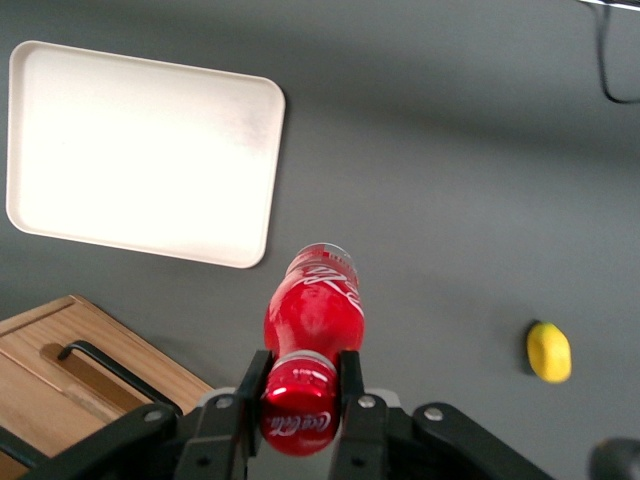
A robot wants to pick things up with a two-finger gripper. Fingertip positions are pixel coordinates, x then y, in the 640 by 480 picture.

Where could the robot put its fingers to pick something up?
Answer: [[523, 370], [569, 333]]

